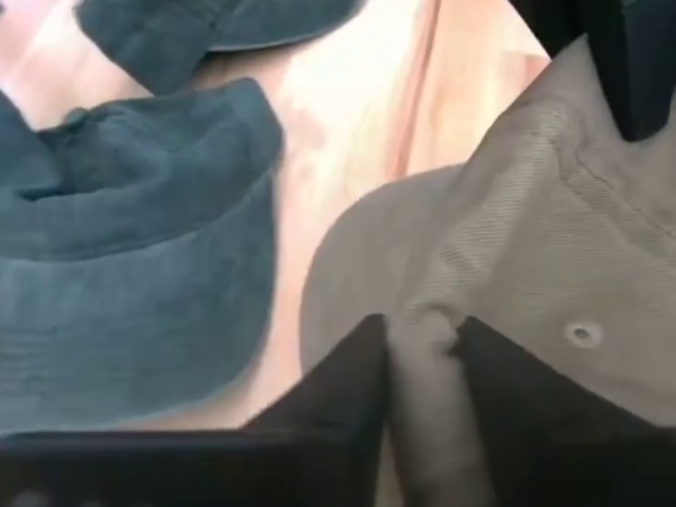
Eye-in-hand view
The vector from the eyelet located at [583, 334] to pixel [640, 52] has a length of 3.0 in.
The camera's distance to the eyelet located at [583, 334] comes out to 5.1 in.
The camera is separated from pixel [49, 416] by 7.9 in.
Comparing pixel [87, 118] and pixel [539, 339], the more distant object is pixel [87, 118].
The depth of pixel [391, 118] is 11.5 in.
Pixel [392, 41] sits 12.6 in from the camera.
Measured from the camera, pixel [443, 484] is 3.3 in away.
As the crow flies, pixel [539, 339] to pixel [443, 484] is 2.3 in.
